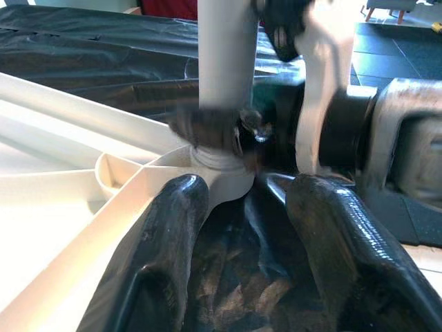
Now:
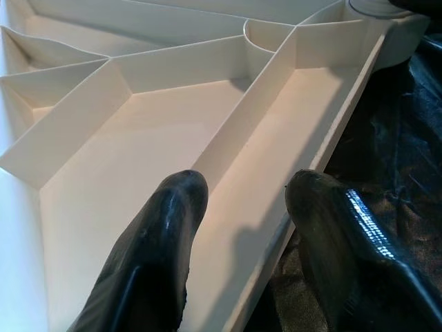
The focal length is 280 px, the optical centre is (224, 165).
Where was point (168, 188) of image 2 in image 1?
on the gripper
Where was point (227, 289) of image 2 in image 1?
out of view
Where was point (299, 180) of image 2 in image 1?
on the gripper
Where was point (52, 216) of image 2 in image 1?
out of view
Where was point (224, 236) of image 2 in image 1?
out of view
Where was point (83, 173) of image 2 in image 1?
out of view
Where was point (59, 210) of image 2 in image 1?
out of view
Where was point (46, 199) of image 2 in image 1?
out of view
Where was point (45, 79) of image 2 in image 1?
out of view
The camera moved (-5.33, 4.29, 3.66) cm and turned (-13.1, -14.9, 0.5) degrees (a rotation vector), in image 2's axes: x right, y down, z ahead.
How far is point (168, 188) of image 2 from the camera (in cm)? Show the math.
In image 1: it moves with the camera, so can't triangulate
Estimated depth ≈ 7.9 cm
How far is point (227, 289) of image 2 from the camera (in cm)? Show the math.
In image 1: out of view, so can't triangulate
Estimated depth ≈ 12.4 cm
